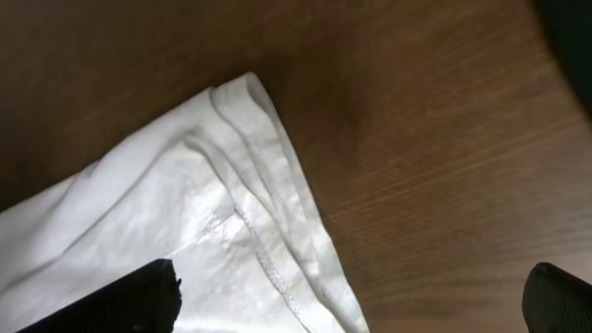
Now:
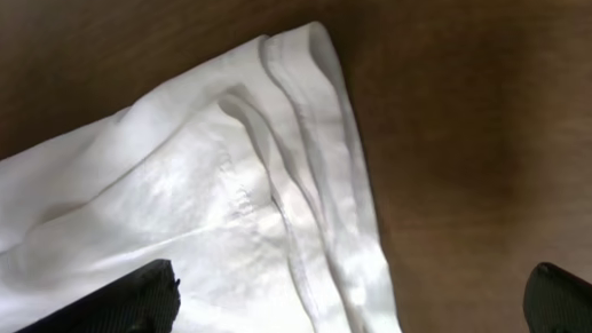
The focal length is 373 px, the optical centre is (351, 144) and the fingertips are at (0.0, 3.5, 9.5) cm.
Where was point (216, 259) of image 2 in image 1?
[193, 273]
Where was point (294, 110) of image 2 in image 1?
[242, 138]
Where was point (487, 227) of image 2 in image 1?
[394, 194]
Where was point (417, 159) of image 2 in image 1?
[337, 157]
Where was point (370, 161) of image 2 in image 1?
[304, 165]
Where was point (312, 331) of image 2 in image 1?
[282, 302]
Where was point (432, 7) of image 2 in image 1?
[328, 53]
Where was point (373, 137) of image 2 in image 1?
[304, 147]
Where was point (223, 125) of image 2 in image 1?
[187, 159]
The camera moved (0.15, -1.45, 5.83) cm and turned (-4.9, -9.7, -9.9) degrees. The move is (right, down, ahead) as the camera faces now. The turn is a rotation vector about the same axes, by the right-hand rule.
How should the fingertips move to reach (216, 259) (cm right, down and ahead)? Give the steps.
In image 1: (193, 273)
Lens distortion: small
Corrected for the turn = (193, 273) rotated by (4.9, 9.7, 9.9) degrees = (250, 211)
Parallax in y = 211 - 259 = -48 px
Pixels from centre = 211 - 144 = 67 px
Depth = (focal length × move down - pixels from centre × move ahead) / parallax = (373 × (-1.45) - 67 × 5.83) / (-48) = (-540.85 - 390.61) / (-48) = -931.46 / (-48) = 19.4 cm
Right of the camera = (x - centre x) × depth / focal length = (216 - 351) × 19.4 / 373 = -7.0 cm
Down from the camera = (y - centre y) × depth / focal length = (259 - 144) × 19.4 / 373 = 6.0 cm
Offset = (right, down, depth) - fingertips = (-7.0, 6.0, 19.4) - (0.0, 3.5, 9.5) = (-7.0, 2.5, 9.9) cm
Between the fingers? no
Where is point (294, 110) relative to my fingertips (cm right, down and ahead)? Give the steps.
In image 1: (242, 138)
Lens distortion: small
Corrected for the turn = (242, 138) rotated by (4.9, 9.7, 9.9) degrees = (312, 94)
Parallax in x = 312 - 294 = 18 px
Pixels from centre = 312 - 351 = -39 px
Depth = (focal length × move right - pixels from centre × move ahead) / parallax = (373 × 0.15 - (-39) × 5.83) / 18 = (55.95 - (-227.37)) / 18 = 283.32 / 18 = 15.7 cm
Right of the camera = (x - centre x) × depth / focal length = (294 - 351) × 15.7 / 373 = -2.4 cm
Down from the camera = (y - centre y) × depth / focal length = (110 - 144) × 15.7 / 373 = -1.4 cm
Offset = (right, down, depth) - fingertips = (-2.4, -1.4, 15.7) - (0.0, 3.5, 9.5) = (-2.4, -4.9, 6.2) cm
Between the fingers? no
